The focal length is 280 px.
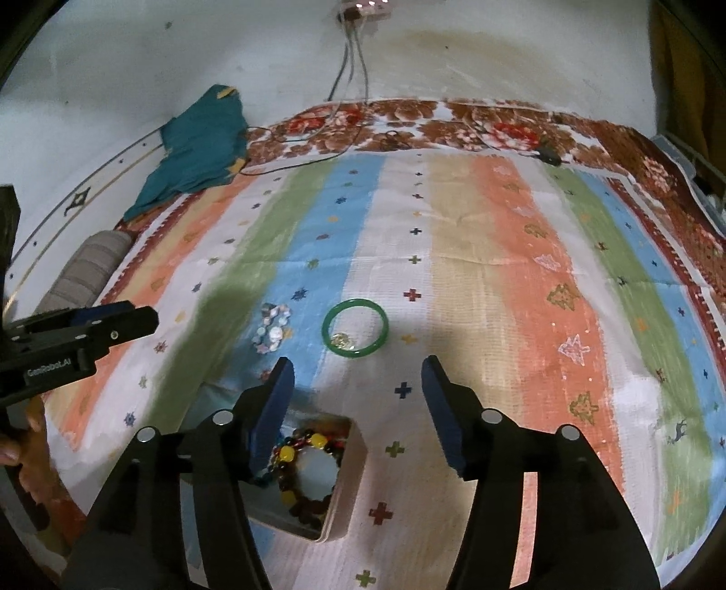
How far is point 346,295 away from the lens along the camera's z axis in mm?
331

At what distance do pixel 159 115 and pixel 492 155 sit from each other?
1339 millimetres

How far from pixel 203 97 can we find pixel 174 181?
46.1 centimetres

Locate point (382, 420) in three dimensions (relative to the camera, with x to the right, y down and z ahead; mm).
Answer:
(18, 108, 227)

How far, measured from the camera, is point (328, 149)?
696 millimetres

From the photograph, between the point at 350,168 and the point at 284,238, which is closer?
the point at 284,238

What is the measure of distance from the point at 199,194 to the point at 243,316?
0.572m

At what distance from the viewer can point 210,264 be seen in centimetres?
42.0

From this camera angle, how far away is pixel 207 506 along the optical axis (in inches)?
1.62

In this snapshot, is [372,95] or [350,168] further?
[372,95]

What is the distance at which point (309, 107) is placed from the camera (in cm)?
83.8

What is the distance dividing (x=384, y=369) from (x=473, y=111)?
0.806m

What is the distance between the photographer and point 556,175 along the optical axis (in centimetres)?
47.7

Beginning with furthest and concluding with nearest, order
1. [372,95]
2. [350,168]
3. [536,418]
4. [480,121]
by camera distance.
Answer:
[372,95], [480,121], [350,168], [536,418]

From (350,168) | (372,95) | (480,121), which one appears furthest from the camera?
(372,95)

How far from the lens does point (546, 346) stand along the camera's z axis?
242 mm

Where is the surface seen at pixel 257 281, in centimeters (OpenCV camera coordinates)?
(-15.0, -2.2, 37.8)

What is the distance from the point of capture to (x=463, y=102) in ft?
2.252

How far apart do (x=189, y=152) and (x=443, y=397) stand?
99.7 cm

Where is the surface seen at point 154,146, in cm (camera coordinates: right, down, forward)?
(-89.6, -64.5, 82.2)

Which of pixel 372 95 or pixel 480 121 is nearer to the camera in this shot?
pixel 480 121

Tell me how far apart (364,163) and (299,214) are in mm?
230

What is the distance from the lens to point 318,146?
28.27 inches
